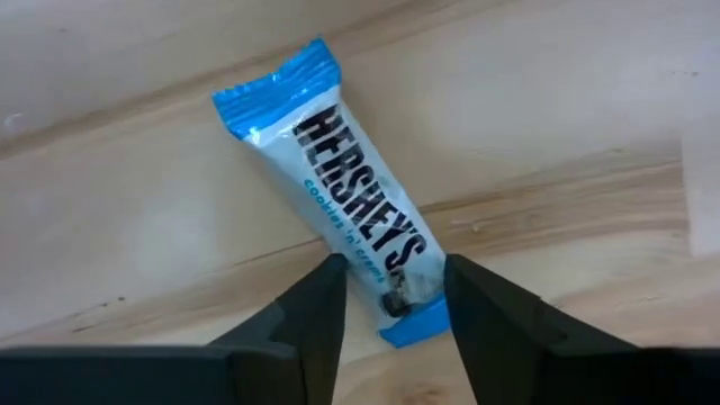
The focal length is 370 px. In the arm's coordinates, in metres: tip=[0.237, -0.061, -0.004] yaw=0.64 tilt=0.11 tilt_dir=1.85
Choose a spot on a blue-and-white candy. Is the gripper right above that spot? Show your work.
Blue-and-white candy: pixel (350, 192)
Going straight down, the gripper lands at: (396, 269)
Gap right in the image ≈ -0.014 m
Gap up in the image ≈ 0.025 m
Image right, in the arm's axes = (cos(yaw), sin(yaw)) = (cos(0.64), sin(0.64)) = (0.802, 0.597)
Image up, in the arm's axes = (-sin(yaw), cos(yaw)) = (-0.597, 0.802)
Move = gap right × image right + gap up × image up = -0.014 × (0.802, 0.597) + 0.025 × (-0.597, 0.802) = (-0.026, 0.012) m
Goal = tip + move = (0.237, -0.061) + (-0.026, 0.012) = (0.211, -0.049) m
Distance to move = √((-0.026)² + 0.012²) = 0.029 m
Lined up (within 0.02 m)? 0.029 ≥ 0.02, so no
